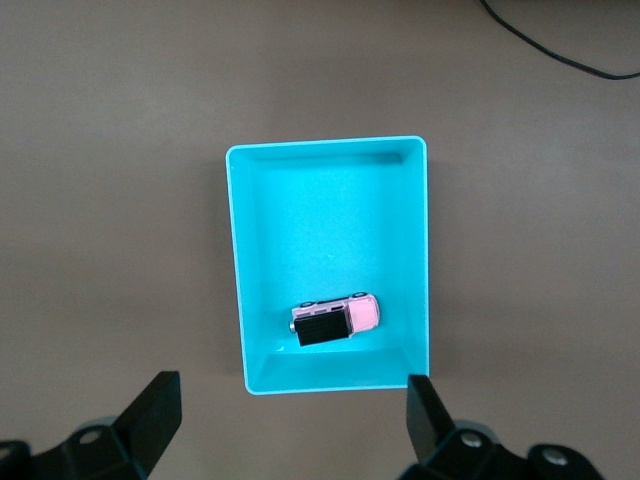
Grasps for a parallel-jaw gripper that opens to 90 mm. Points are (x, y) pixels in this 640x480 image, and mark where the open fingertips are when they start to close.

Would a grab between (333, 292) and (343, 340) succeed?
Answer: Yes

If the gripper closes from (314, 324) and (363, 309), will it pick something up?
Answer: No

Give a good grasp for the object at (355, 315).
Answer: [[328, 292], [338, 341]]

